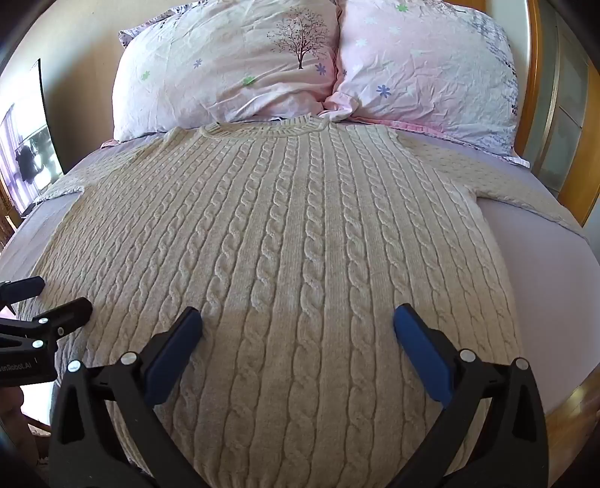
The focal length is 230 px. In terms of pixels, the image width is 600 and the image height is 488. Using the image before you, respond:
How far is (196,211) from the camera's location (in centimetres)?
18.3

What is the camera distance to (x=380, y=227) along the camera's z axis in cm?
16.5

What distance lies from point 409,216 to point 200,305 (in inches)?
6.61

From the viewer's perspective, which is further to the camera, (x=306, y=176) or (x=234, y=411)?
(x=306, y=176)

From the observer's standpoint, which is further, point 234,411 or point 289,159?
point 289,159

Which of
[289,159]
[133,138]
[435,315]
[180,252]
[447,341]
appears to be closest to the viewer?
[447,341]

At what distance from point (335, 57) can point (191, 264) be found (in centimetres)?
46.3

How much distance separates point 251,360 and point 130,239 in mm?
147

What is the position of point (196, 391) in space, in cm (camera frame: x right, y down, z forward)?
(-5.0, 7.1, 8.8)

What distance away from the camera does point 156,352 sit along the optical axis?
0.225ft

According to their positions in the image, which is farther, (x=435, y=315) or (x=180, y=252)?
(x=180, y=252)

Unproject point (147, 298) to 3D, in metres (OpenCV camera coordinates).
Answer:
(-0.097, 0.033, 0.122)

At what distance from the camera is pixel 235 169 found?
0.235 meters

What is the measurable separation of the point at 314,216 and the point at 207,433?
0.517 feet

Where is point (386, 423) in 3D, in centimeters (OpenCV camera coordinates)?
(4.0, 8.1, 7.6)

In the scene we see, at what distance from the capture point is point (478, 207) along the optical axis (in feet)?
0.581

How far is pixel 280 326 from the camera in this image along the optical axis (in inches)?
4.49

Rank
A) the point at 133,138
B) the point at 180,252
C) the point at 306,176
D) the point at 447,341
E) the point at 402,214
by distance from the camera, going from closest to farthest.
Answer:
the point at 447,341, the point at 180,252, the point at 402,214, the point at 306,176, the point at 133,138

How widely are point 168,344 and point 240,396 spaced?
1.64 inches

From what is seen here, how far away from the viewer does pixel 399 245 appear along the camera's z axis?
0.152 m

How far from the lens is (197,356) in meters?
0.101

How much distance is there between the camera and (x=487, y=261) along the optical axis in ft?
0.441

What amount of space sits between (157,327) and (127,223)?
0.128m
